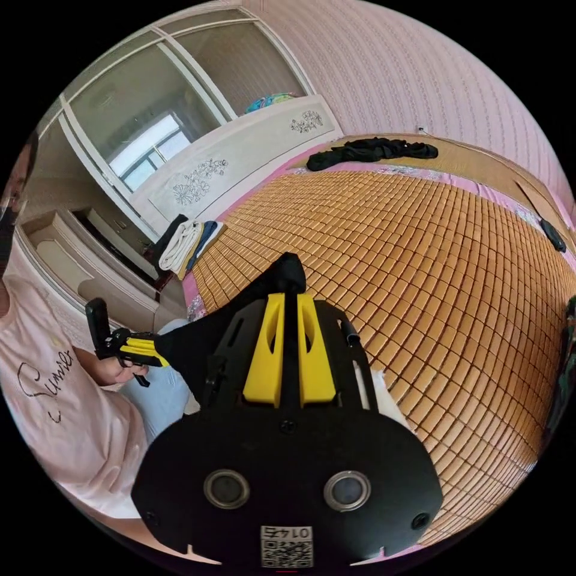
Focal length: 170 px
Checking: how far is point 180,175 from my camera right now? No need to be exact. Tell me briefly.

I'd say 0.69 meters.

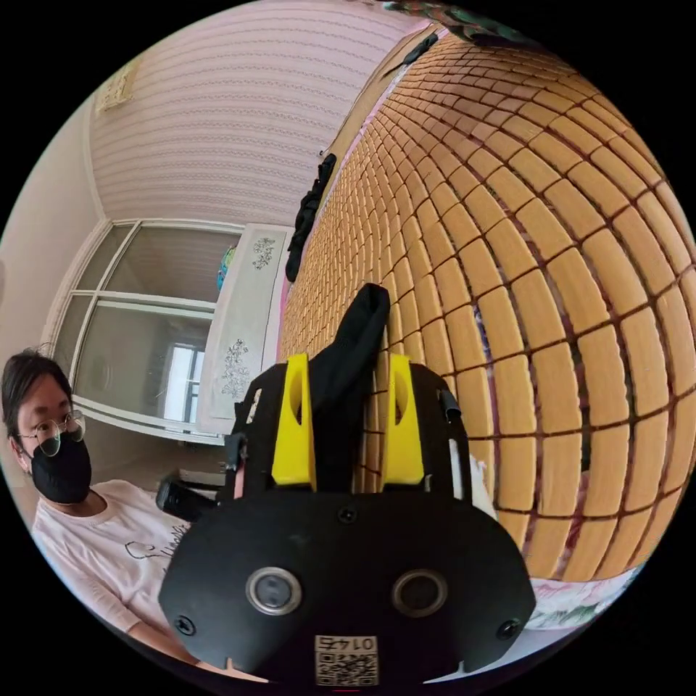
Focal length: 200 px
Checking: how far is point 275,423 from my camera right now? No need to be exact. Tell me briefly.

I'd say 0.07 meters.

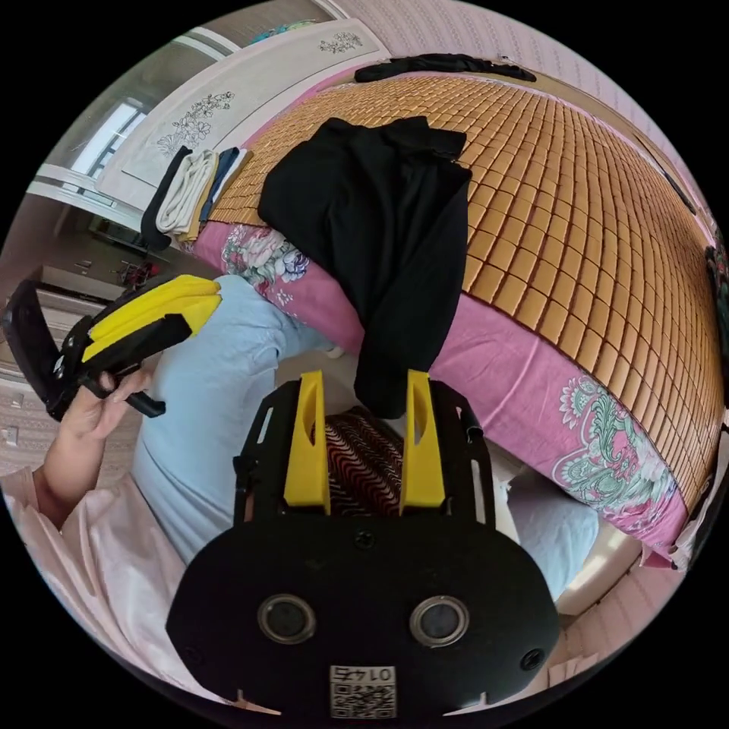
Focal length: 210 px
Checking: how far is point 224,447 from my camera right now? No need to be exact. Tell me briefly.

I'd say 0.18 meters.

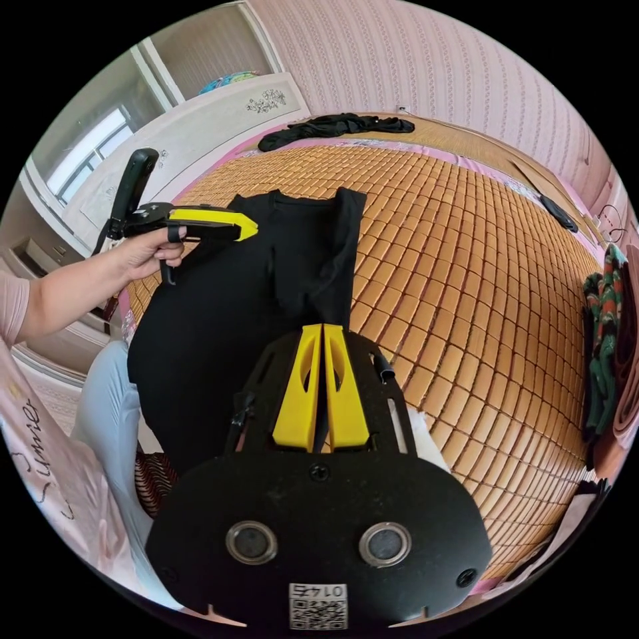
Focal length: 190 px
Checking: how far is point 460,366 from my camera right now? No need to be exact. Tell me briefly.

I'd say 0.15 meters.

